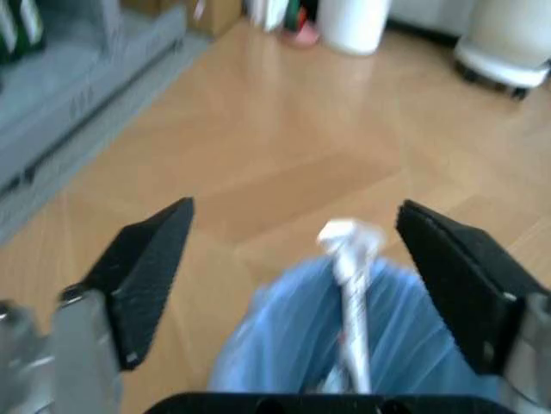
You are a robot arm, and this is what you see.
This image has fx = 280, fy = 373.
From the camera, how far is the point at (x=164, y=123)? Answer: 0.826 metres
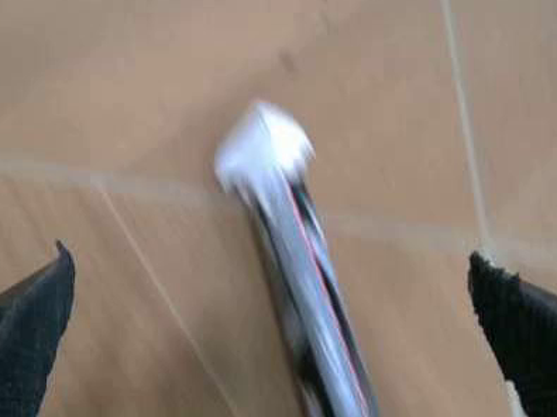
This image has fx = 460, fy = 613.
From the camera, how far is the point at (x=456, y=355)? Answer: 0.234 metres
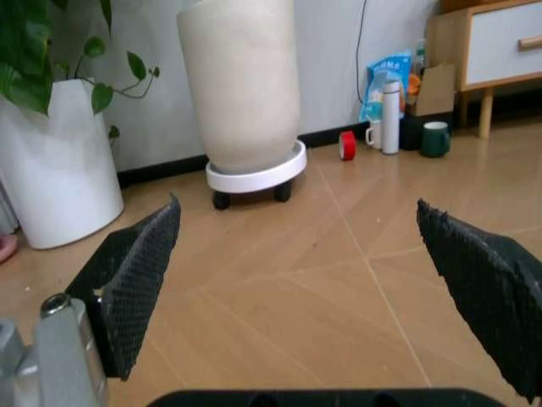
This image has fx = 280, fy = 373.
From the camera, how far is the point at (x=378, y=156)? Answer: 1.190 metres
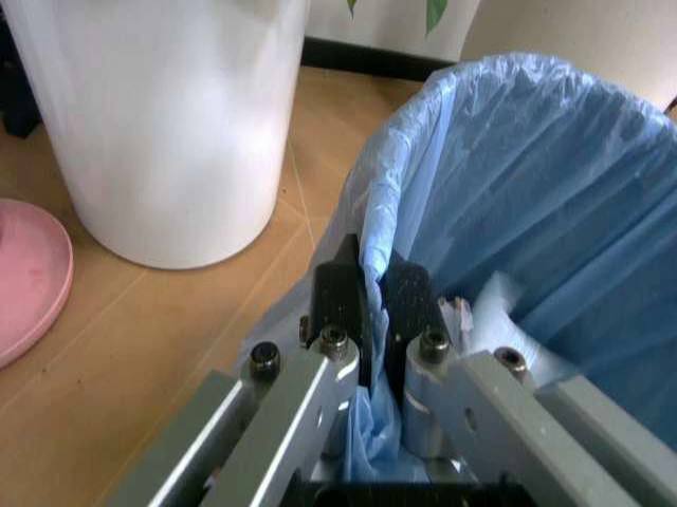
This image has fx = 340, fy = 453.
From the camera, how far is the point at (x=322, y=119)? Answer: 0.846 metres
